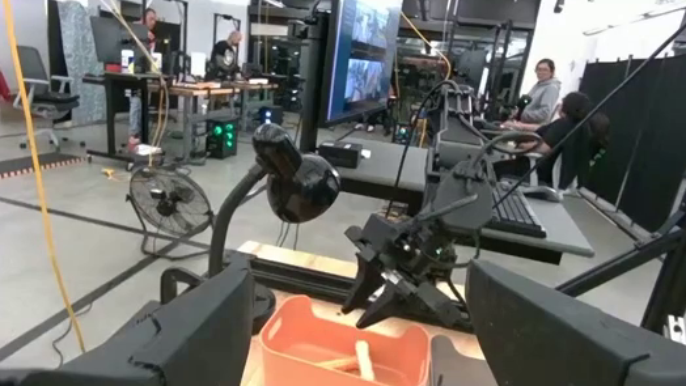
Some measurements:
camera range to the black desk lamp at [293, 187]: 0.67 meters
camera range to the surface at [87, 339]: 1.79 meters
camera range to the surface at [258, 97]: 5.97 meters
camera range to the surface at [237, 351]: 0.09 meters
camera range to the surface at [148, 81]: 4.59 meters
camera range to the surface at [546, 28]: 5.79 meters
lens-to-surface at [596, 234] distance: 4.51 meters
